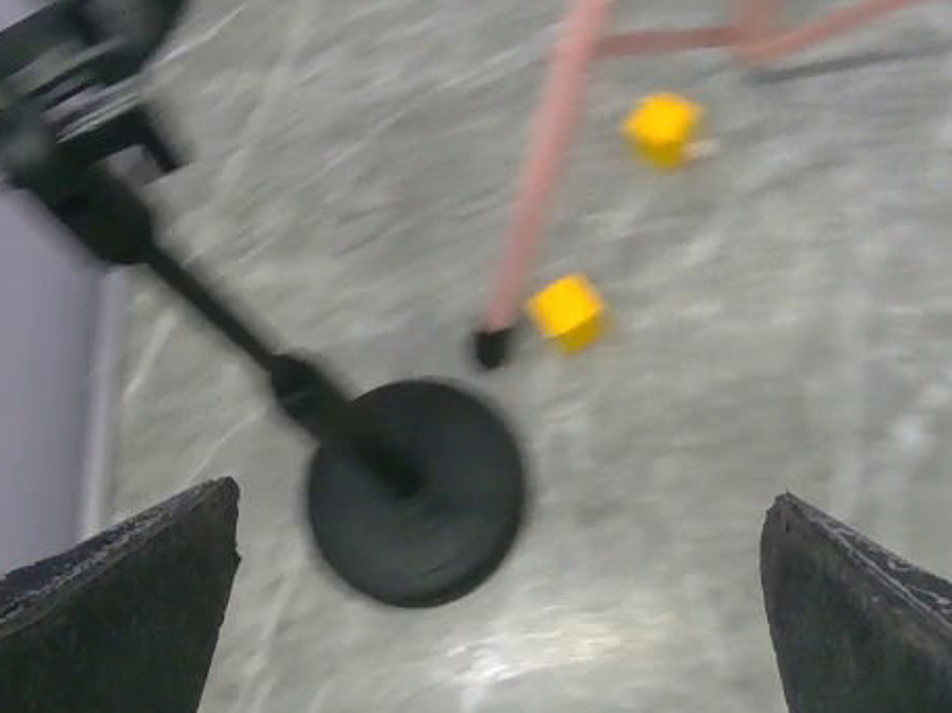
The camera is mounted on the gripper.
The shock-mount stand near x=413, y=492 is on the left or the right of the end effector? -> left
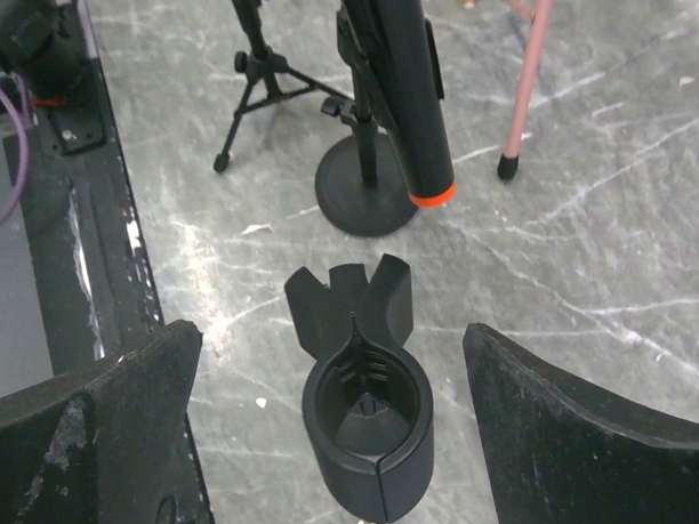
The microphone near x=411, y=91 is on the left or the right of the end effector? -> right
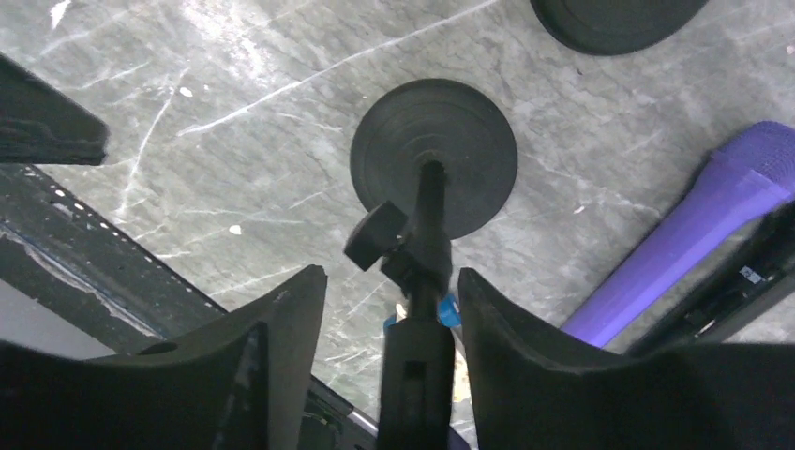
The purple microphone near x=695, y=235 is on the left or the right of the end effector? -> right
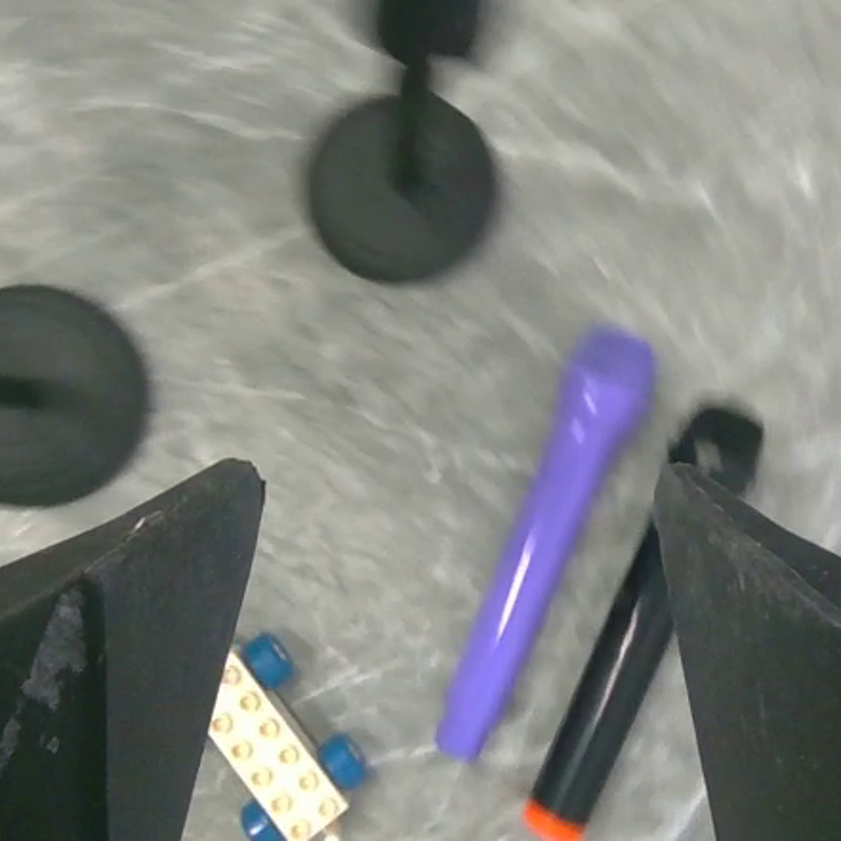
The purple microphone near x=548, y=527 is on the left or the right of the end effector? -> right
